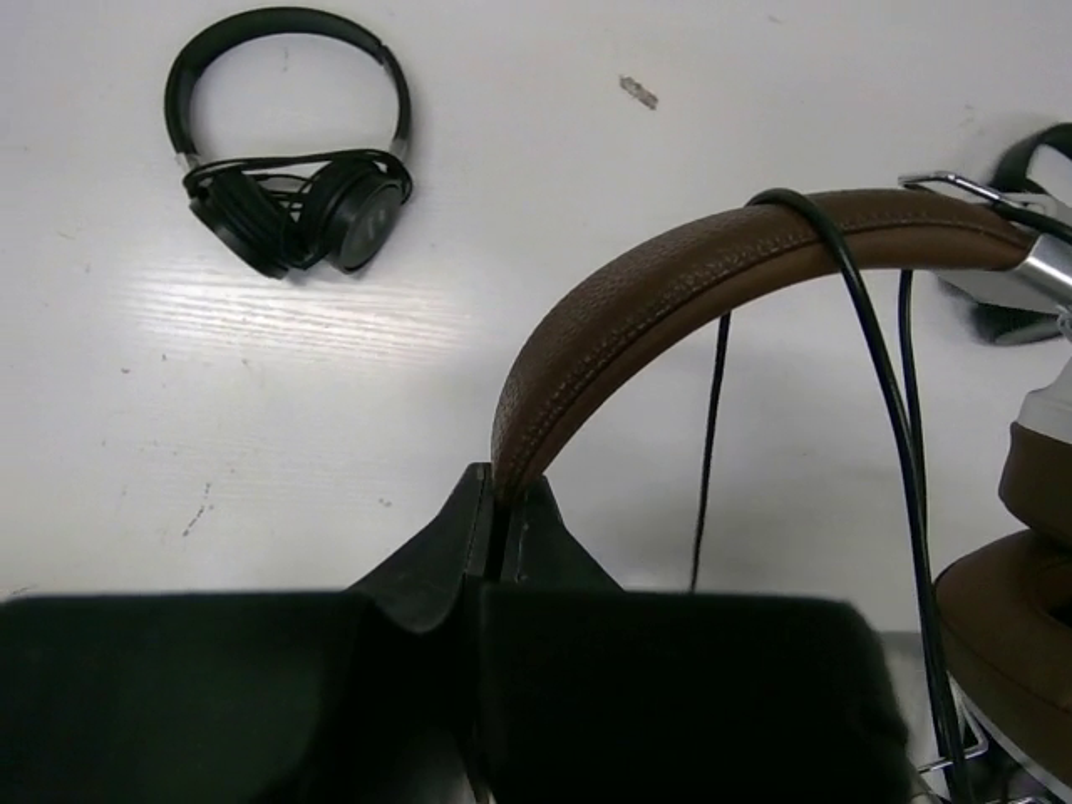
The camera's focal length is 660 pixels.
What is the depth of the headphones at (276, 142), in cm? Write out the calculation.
Physical size ≈ 14.1 cm
Edge pixels: (175, 149), (409, 133)
Size in the image = sqrt((409 - 175)^2 + (149 - 133)^2) = 235 px
Distance from the camera = focal length * physical size / size in the image = 660 * 14.1 / 235 = 39.6 cm
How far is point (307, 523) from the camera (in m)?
0.450
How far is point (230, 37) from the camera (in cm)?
41.0
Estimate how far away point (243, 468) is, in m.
0.441
